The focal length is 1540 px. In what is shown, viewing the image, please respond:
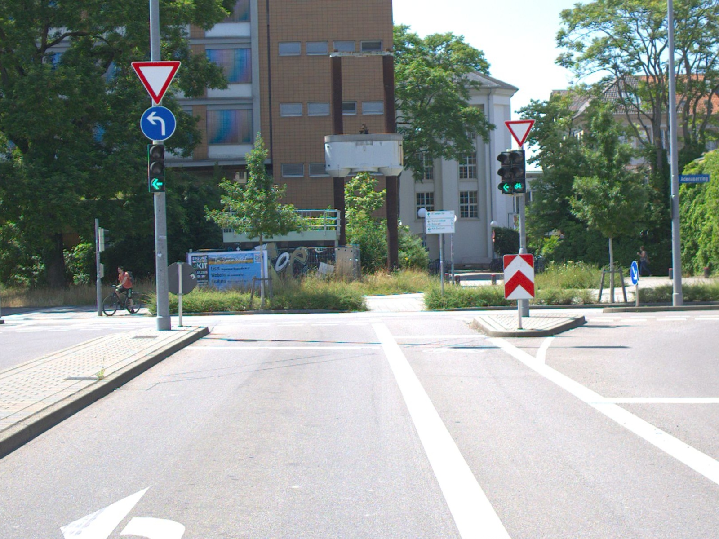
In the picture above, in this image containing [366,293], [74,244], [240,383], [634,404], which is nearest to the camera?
[634,404]

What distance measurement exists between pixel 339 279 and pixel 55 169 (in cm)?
1268

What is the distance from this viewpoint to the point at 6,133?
209ft

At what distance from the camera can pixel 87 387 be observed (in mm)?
15379

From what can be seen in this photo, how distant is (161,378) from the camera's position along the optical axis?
704 inches

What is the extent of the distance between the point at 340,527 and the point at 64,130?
186 feet

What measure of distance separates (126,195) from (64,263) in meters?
6.21

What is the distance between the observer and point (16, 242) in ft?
209

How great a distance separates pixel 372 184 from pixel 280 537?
71554 millimetres

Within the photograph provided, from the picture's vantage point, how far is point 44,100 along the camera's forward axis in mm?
62631

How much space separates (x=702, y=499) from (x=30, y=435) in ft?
16.5

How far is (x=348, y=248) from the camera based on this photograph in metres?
64.7

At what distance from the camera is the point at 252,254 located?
63623mm

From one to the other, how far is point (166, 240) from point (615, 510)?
63.6 m

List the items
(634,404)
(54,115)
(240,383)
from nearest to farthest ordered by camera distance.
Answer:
(634,404)
(240,383)
(54,115)

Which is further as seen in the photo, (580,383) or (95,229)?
(95,229)

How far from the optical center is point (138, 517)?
874 centimetres

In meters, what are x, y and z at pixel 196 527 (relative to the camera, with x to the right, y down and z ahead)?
(-0.89, 1.41, 8.45)

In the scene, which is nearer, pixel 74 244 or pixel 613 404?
pixel 613 404

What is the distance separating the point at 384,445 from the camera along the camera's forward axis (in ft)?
39.5

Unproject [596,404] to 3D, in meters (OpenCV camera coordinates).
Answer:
(2.36, 1.33, 15.32)

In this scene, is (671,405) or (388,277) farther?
(388,277)

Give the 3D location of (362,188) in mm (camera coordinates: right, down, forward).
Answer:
(185, -4156, 79937)
